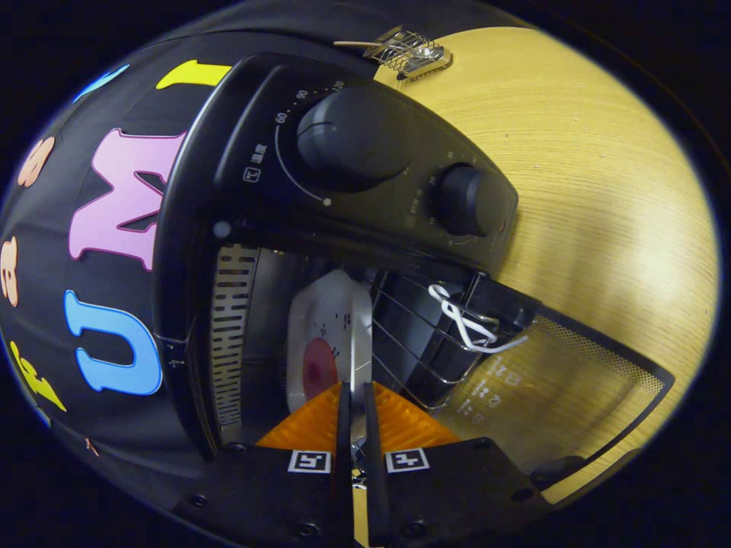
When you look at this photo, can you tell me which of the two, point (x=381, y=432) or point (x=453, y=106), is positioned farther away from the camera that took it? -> Point (x=453, y=106).
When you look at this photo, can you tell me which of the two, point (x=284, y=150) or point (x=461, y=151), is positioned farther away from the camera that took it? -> Point (x=461, y=151).
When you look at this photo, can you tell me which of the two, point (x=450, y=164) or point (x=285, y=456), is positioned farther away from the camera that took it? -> Point (x=450, y=164).
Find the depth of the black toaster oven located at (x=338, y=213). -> Approx. 8.1 centimetres.
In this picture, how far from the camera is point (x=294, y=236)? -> Approx. 7.9 centimetres.
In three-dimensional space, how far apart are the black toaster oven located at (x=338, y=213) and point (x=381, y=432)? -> Approx. 9.9 centimetres.
